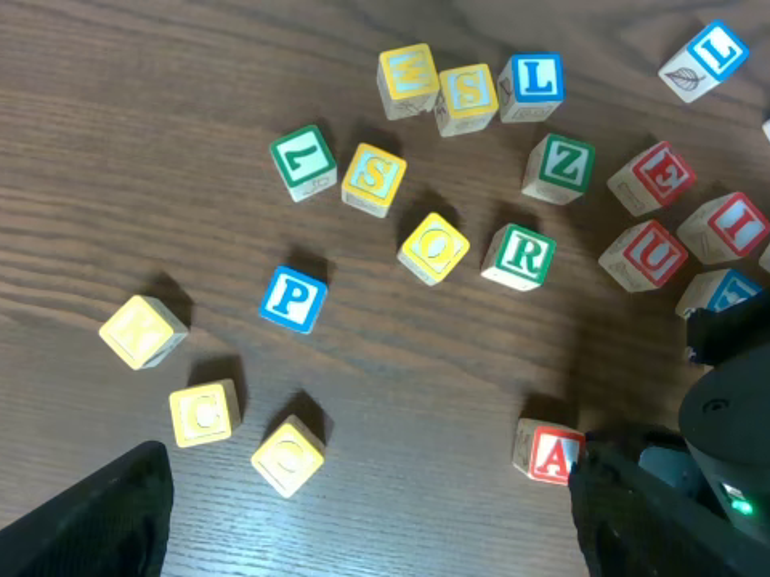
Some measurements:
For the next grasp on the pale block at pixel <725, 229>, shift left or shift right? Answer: right
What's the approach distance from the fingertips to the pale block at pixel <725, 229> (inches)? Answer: approximately 8.6 inches
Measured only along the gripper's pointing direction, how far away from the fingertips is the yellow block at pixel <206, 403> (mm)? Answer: approximately 156 millimetres
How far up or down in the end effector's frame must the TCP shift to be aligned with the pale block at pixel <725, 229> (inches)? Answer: 1.2 inches down
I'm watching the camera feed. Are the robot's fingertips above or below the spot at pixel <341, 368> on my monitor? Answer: below
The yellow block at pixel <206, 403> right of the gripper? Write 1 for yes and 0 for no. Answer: 0
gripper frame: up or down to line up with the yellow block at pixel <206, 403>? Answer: down
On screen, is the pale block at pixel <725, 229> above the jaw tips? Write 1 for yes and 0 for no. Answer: 1
